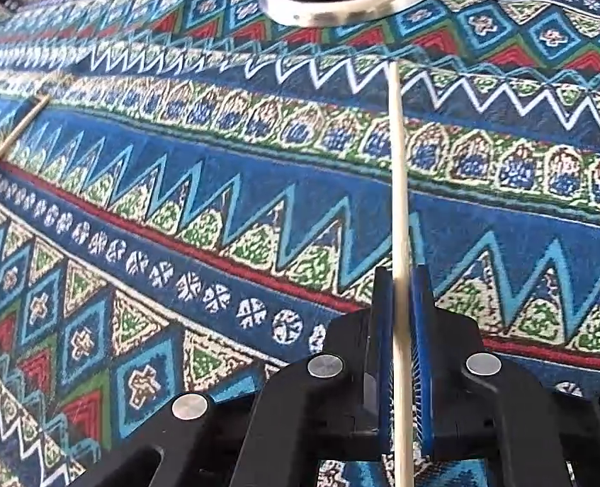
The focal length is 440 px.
Of pixel (447,439) and pixel (224,178), the shallower in depth is pixel (447,439).
A string stretched from pixel (386,77) to pixel (224,178) would measure 83 millimetres.
Relative to the camera, pixel (386,77) sits at a depth of 181 millimetres.
